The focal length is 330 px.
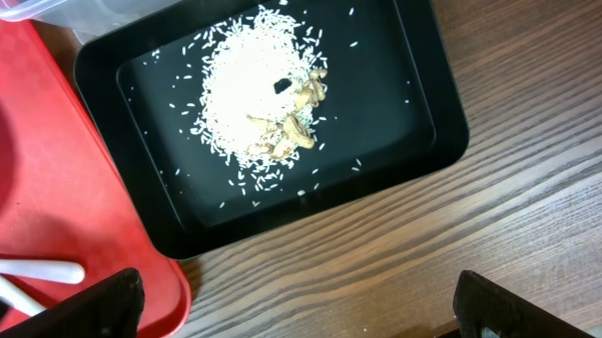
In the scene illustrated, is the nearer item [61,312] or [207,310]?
[61,312]

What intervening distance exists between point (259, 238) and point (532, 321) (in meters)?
0.258

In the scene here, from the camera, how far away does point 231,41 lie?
0.273m

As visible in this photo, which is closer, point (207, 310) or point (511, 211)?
point (511, 211)

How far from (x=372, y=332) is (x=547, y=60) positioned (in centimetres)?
29.4

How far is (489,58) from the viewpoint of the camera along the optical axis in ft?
0.900

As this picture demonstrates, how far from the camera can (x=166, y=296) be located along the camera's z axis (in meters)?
0.317

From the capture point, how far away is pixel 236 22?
0.271 m

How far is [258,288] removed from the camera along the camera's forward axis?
1.037 feet

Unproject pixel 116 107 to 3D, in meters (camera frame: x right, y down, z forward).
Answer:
(-0.157, -0.052, 0.273)

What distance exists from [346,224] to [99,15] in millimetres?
259

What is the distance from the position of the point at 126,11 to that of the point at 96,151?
12.6cm

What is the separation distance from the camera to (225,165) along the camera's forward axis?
29.2 cm

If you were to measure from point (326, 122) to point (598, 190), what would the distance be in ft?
0.833

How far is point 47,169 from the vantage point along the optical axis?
29.7cm

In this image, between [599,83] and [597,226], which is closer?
[599,83]

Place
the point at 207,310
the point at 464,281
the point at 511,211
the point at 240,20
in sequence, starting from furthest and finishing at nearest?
the point at 207,310 > the point at 511,211 > the point at 240,20 > the point at 464,281

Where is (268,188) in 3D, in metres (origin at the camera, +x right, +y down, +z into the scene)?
(-0.029, 0.018, 0.295)

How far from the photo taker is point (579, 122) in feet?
0.926

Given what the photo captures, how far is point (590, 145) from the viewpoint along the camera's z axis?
286 mm

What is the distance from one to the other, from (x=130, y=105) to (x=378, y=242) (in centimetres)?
25.7

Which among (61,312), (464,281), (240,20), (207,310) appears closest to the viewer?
(61,312)

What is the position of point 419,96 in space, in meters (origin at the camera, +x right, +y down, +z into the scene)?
(0.102, -0.062, 0.279)
